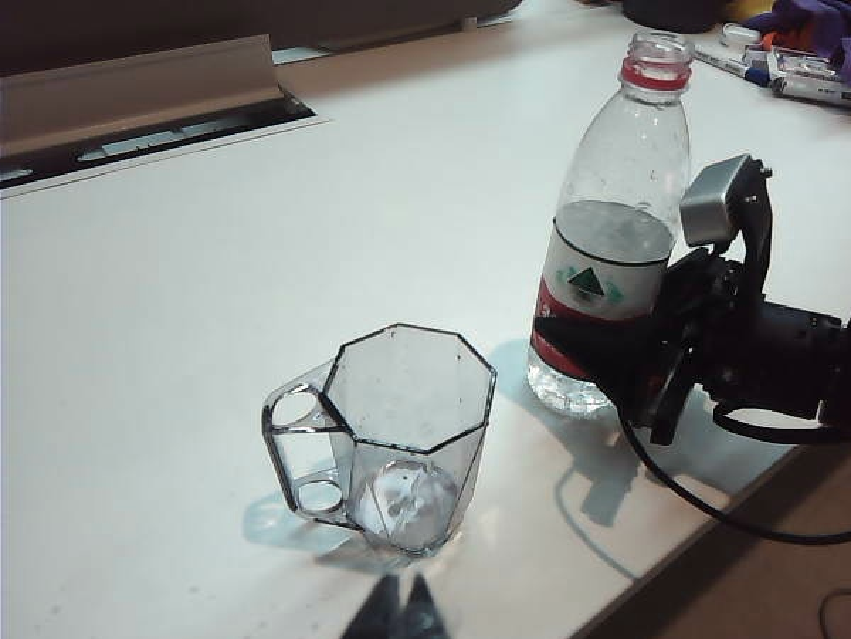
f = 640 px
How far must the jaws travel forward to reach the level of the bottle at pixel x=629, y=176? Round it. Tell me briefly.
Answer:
About 10 inches, forward only.
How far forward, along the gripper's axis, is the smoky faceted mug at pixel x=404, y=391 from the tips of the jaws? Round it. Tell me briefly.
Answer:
8 inches forward.
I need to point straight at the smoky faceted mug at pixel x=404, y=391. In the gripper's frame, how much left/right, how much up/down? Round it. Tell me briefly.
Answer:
Move 1 inch left and 4 inches down.
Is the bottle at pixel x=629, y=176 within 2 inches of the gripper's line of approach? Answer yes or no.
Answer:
no
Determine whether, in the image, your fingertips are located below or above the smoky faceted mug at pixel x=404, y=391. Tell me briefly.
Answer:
The fingertips appear below the smoky faceted mug at pixel x=404, y=391 in the image.
